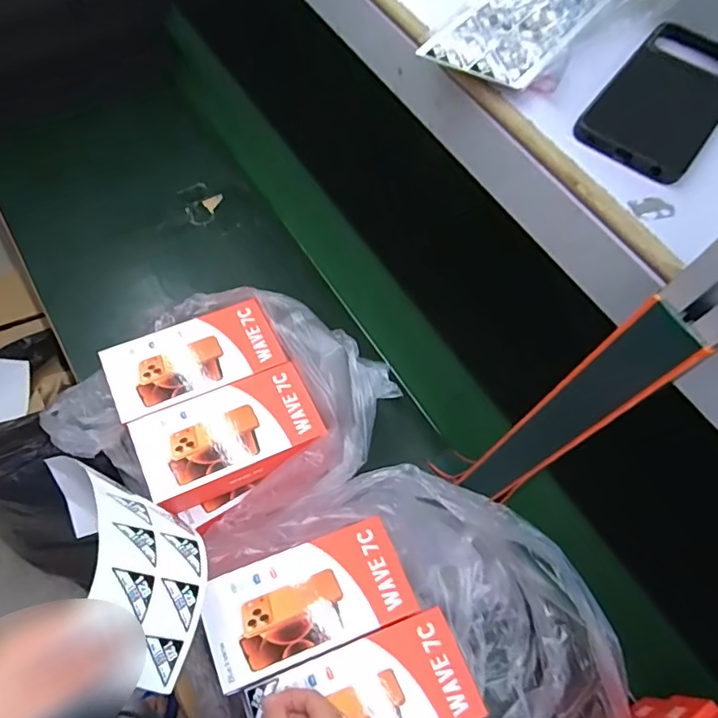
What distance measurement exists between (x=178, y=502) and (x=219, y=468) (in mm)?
53

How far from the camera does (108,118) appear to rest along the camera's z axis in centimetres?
97.1

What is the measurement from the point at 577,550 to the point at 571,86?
0.600 m

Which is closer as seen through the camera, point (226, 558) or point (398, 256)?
point (226, 558)

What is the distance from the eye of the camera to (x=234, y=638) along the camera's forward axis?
425 millimetres

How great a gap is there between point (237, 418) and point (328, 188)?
65.4 cm

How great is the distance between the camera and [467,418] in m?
0.757

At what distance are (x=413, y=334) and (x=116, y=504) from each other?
0.597m

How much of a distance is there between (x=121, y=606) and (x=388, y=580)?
23.6cm

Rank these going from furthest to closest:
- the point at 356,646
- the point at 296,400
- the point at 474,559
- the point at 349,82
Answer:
the point at 349,82
the point at 474,559
the point at 296,400
the point at 356,646

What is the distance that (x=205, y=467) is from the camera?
0.494m

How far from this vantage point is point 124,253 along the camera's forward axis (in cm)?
85.6

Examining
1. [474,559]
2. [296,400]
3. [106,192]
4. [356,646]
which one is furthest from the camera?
[106,192]

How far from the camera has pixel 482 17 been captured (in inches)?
17.97

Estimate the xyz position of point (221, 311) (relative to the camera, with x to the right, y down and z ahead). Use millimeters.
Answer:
(-156, -51, 586)

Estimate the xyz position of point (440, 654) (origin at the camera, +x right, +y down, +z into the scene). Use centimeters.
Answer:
(6.9, 25.6, 44.3)

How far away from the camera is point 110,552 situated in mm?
331

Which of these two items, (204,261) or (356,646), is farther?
(204,261)

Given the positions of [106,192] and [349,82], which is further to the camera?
[106,192]

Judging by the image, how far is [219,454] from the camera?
19.68 inches

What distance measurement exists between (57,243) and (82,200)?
25.1 cm

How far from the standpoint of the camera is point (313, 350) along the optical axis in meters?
0.564

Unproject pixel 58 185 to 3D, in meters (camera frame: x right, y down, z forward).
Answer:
(-0.592, -0.339, 1.017)
